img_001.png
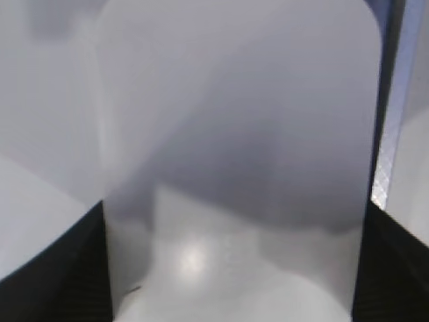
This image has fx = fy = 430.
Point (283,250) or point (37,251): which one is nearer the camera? Measured from the camera, the closer of point (283,250) and point (37,251) is point (283,250).
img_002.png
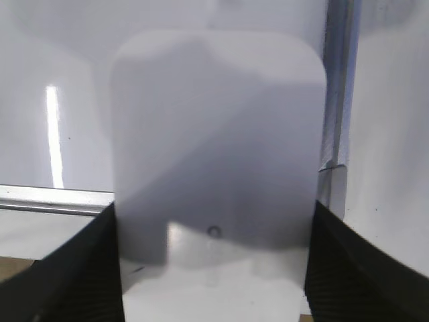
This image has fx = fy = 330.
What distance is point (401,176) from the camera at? The camera's distance to point (401,176) comes out to 220 mm.
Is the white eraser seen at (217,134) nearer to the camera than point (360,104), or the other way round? Between the white eraser seen at (217,134) and point (360,104), the nearer to the camera turns out to be the white eraser seen at (217,134).
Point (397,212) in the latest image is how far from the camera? Point (397,212) in the latest image lies at roughly 225 mm from the camera.
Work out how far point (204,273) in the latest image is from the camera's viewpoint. Seen from the camera, point (204,273) in the latest image lies at a depth of 105 mm.
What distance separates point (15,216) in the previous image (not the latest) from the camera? Measured from the camera, point (15,216) in the previous image (not the latest) is 158 mm away.
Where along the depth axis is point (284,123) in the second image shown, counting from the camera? From the look of it, point (284,123) in the second image shown is 96 mm from the camera.
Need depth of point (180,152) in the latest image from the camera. The range from the camera to point (180,152) in the latest image is 96 mm.
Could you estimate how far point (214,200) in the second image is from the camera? Point (214,200) in the second image sits 99 mm from the camera.
